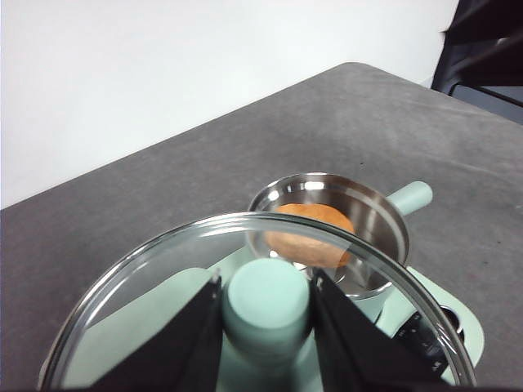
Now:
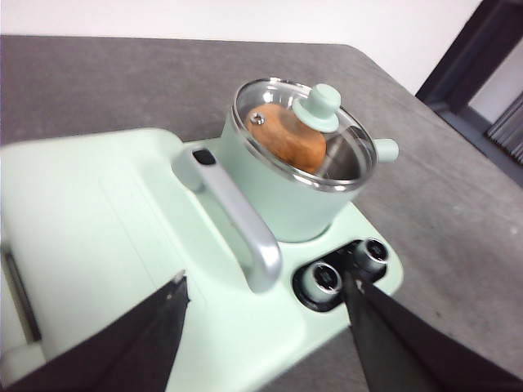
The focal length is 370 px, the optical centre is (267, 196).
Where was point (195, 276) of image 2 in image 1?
out of view
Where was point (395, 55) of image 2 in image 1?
[400, 48]
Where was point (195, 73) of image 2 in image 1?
[208, 162]
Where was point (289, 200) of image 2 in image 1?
hidden
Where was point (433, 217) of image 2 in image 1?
[496, 229]
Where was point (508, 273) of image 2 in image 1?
out of view
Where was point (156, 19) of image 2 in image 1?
[158, 124]
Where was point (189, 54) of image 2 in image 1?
[198, 143]
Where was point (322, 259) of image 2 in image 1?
hidden
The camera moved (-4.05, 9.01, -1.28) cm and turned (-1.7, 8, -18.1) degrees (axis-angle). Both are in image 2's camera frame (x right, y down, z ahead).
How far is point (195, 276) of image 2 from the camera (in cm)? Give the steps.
In image 1: out of view, so can't triangulate
Depth ≈ 28.6 cm
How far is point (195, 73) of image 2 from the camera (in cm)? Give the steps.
In image 1: (208, 162)
Lens distortion: small
Corrected for the turn = (208, 162) rotated by (1.7, -8, 18.1) degrees = (170, 124)
Disparity in y = 124 − 73 = 51 px
Pixels from centre = 124 − 196 = -72 px
Depth = (focal length × move down − pixels from centre × move ahead) ÷ disparity = (370 × 9.01 − (-72) × (-1.28)) ÷ 51 = (3333.7 − 92.16) ÷ 51 = 3241.54 ÷ 51 = 63.6 cm
